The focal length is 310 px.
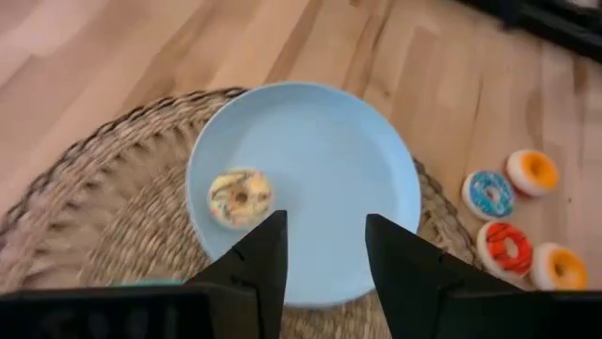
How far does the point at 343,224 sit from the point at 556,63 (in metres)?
0.399

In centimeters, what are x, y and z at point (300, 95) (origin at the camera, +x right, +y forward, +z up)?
(-0.3, 28.0, 7.0)

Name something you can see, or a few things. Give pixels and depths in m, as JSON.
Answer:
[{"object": "round woven mat", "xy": [112, 226], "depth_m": 0.223}, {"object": "small pale sprinkled donut", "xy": [239, 197], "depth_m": 0.228}, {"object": "round light-blue plate", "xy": [348, 179], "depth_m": 0.272}]

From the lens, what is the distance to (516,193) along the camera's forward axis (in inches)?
12.27

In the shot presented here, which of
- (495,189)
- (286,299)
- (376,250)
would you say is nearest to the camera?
(376,250)

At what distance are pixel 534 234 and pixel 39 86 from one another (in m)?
0.473

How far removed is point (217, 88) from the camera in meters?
0.289

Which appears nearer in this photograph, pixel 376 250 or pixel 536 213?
pixel 376 250

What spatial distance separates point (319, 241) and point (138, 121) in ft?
0.599

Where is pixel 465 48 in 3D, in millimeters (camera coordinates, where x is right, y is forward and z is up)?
(206, 386, 158)

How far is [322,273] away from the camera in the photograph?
0.234m

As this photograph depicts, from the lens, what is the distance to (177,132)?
10.32 inches

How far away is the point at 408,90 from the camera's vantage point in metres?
0.336

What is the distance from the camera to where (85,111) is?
0.839ft

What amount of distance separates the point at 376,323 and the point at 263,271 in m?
0.204

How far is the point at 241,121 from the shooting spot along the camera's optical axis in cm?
25.8

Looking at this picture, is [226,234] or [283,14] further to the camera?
[283,14]

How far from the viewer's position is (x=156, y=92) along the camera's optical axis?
0.903 feet
